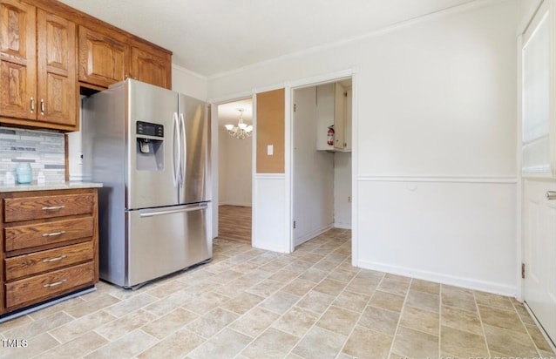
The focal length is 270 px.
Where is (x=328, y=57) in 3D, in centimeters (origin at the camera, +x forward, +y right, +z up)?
(302, 57, 136)

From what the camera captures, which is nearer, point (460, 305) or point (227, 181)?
point (460, 305)

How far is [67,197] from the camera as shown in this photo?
2068 millimetres

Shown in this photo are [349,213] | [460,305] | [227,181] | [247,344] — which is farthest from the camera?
[227,181]

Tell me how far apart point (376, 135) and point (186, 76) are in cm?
270

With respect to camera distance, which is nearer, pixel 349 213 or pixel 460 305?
pixel 460 305

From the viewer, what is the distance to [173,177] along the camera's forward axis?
2.53m

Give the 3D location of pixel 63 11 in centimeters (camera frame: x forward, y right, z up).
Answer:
(229, -183, 142)

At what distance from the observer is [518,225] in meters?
2.11

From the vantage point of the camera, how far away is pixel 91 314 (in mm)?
1880

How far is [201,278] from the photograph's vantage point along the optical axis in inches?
99.9

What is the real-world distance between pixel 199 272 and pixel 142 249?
24.6 inches

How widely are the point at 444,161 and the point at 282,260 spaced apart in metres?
1.91

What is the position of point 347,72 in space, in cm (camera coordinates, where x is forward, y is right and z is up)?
(289, 74, 114)

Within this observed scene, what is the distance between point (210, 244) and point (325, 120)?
261cm

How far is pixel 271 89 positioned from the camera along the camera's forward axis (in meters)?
3.45

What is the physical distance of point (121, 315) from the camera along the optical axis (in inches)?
73.2

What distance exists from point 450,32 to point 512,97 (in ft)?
2.49

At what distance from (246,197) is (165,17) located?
5983mm

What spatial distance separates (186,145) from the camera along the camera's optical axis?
264cm

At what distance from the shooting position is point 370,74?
2.75 meters

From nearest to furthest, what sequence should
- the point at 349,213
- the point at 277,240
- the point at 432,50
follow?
the point at 432,50 → the point at 277,240 → the point at 349,213

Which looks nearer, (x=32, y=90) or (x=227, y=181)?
(x=32, y=90)
